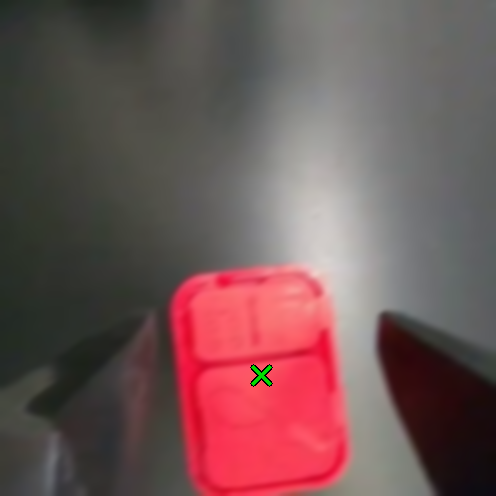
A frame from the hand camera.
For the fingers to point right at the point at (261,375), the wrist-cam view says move down.
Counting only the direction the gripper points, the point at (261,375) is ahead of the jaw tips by 0.8 centimeters.
